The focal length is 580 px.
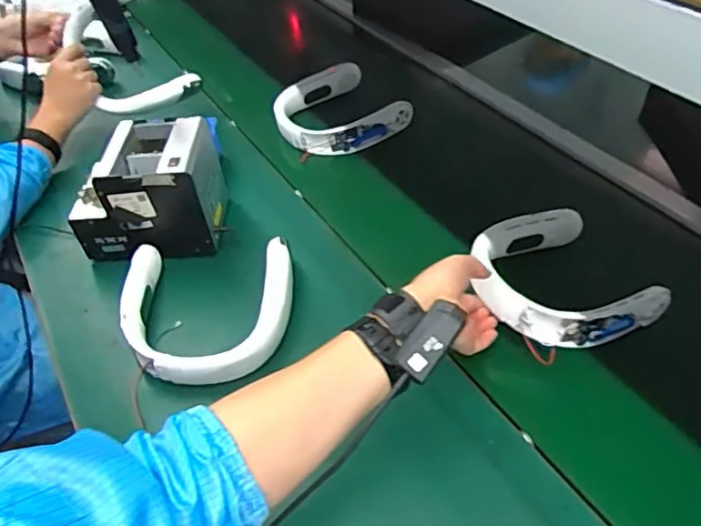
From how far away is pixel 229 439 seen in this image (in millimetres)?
446

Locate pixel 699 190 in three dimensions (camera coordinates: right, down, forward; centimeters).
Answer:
(60.4, -12.5, 100.8)

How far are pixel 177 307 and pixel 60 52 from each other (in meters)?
0.563

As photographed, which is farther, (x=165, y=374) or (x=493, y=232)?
(x=493, y=232)

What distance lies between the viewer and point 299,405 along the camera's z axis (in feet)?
1.579

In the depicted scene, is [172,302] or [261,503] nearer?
[261,503]

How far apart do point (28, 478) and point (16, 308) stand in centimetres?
75.7

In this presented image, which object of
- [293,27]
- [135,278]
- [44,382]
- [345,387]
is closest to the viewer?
[345,387]

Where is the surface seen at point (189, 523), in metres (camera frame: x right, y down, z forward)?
(-0.109, 0.177, 0.396)

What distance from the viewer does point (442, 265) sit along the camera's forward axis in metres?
0.585

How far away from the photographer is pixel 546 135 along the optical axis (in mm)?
1028

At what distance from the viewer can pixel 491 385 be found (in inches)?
25.51

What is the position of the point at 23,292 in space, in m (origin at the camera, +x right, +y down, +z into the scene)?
(-0.591, 0.053, 1.052)

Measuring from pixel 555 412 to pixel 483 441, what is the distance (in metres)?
0.088

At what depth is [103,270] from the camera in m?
0.807

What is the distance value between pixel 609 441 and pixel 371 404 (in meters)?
0.272

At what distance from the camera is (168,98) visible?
3.352 feet

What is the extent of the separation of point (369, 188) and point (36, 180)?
1.759 feet

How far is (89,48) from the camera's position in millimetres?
1267

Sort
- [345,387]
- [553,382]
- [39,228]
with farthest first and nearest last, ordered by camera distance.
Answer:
[39,228] → [553,382] → [345,387]

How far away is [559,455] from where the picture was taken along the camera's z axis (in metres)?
0.592

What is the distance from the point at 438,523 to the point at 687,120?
33.28 inches

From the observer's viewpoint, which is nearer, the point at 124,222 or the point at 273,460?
the point at 273,460
